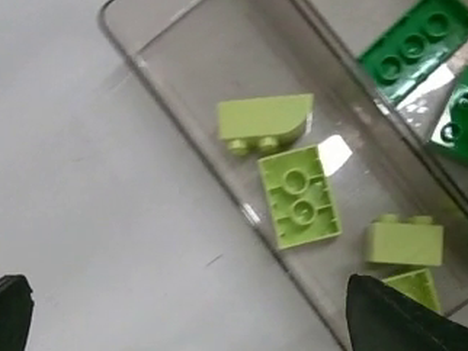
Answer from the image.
**Rotate the picture 90 degrees anticlockwise: which edge, top or bottom, is the square yellow-green brick seen at x=413, y=242 now closer to?**
top

**Would 'it's to the left of the square yellow-green brick seen at x=413, y=242' be a correct hint for locating the green brick seen at x=300, y=199 in this photo?**
yes

